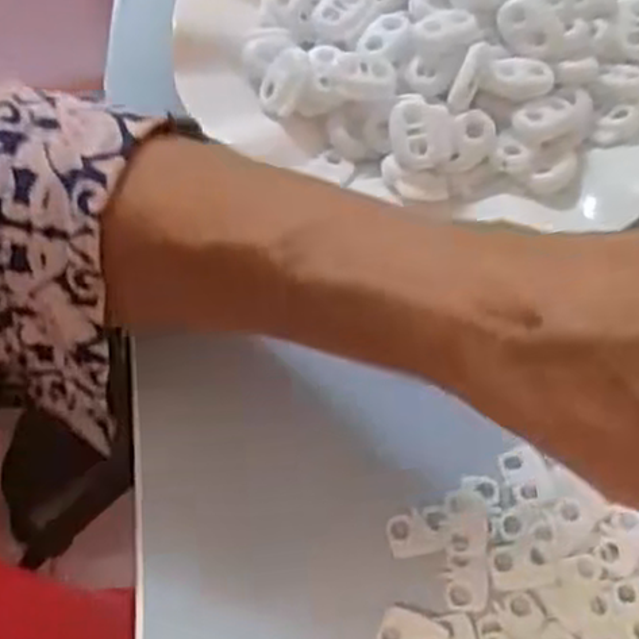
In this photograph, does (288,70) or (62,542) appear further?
(62,542)

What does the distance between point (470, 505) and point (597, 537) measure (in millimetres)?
36

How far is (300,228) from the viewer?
22.7 centimetres

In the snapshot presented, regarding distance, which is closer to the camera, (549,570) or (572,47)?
(549,570)

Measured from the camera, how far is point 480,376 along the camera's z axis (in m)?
0.202

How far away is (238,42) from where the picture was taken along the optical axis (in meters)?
0.320

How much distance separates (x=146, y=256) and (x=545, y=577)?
137 millimetres

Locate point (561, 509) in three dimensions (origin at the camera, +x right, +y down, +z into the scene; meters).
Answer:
(0.068, 0.053, 0.275)

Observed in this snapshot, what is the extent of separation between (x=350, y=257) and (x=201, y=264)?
0.041 m

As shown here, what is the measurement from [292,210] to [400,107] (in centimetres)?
8.7

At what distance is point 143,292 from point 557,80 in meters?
0.150

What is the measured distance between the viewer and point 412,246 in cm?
21.6

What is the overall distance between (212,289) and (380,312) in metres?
0.051

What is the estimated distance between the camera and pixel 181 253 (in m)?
0.240

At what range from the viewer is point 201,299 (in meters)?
0.254

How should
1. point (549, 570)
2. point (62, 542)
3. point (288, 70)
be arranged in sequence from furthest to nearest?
point (62, 542) → point (288, 70) → point (549, 570)

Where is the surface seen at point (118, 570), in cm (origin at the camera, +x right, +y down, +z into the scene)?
(-19.3, 24.2, 99.0)

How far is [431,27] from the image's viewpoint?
1.024 ft

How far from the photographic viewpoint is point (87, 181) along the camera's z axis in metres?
0.247

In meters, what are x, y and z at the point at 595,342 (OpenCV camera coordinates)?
(0.053, 0.004, 0.187)

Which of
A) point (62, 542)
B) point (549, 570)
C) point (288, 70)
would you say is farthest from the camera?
point (62, 542)

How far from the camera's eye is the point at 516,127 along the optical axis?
1.003ft
